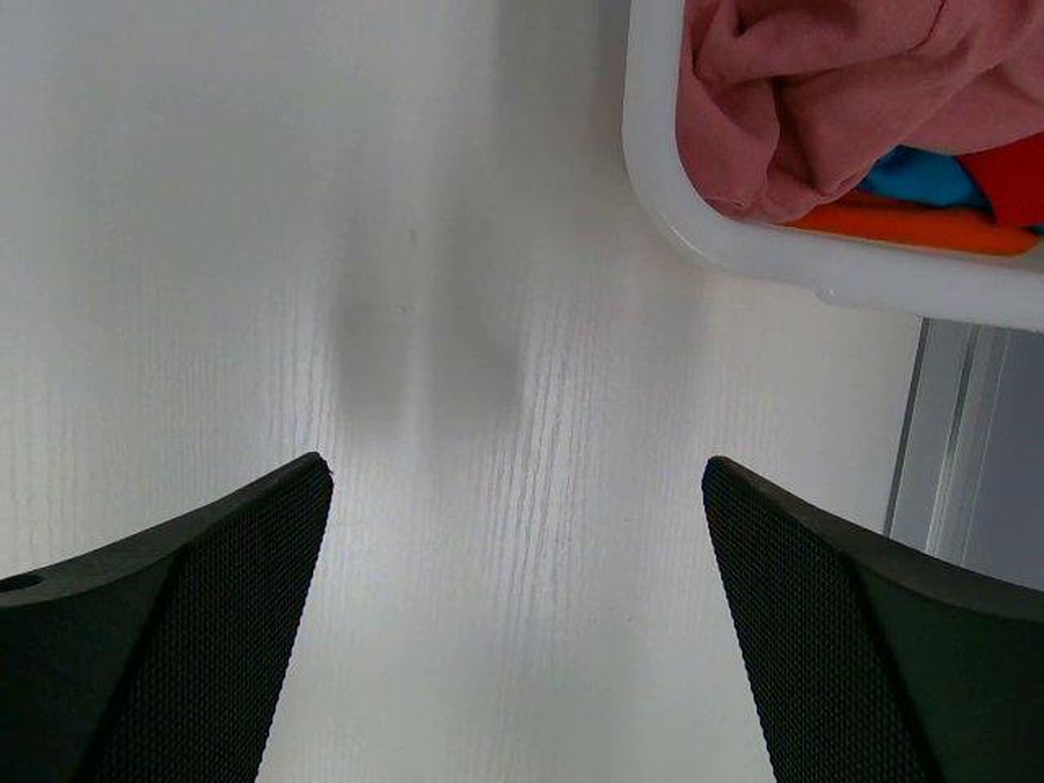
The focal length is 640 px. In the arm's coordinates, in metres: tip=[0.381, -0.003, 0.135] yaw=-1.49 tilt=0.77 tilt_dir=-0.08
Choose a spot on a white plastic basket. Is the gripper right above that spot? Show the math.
White plastic basket: at (955, 286)
Going straight down, the gripper lands at: (473, 402)
Error right in the image ≈ 0.132 m
Error up in the image ≈ 0.045 m
Image right, in the arm's axes = (cos(yaw), sin(yaw)) = (cos(-1.49), sin(-1.49)) = (0.081, -0.997)
Image up, in the arm's axes = (-sin(yaw), cos(yaw)) = (0.997, 0.081)
Move = error right · image right + error up · image up = 0.132 · (0.081, -0.997) + 0.045 · (0.997, 0.081) = (0.056, -0.128) m
Goal = tip + move = (0.381, -0.003) + (0.056, -0.128) = (0.437, -0.131) m
Length of the move = √(0.056² + (-0.128)²) = 0.140 m
Lined up (within 0.02 m)? 0.140 ≥ 0.02, so no
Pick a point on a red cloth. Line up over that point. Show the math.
Red cloth: at (1008, 172)
Going straight down, the gripper lands at: (473, 402)
Error right in the image ≈ 0.165 m
Error up in the image ≈ 0.083 m
Image right, in the arm's axes = (cos(yaw), sin(yaw)) = (cos(-1.49), sin(-1.49)) = (0.081, -0.997)
Image up, in the arm's axes = (-sin(yaw), cos(yaw)) = (0.997, 0.081)
Move = error right · image right + error up · image up = 0.165 · (0.081, -0.997) + 0.083 · (0.997, 0.081) = (0.096, -0.158) m
Goal = tip + move = (0.381, -0.003) + (0.096, -0.158) = (0.477, -0.161) m
Length of the move = √(0.096² + (-0.158)²) = 0.185 m
Lined up before moving (within 0.02 m)? 0.185 ≥ 0.02, so no
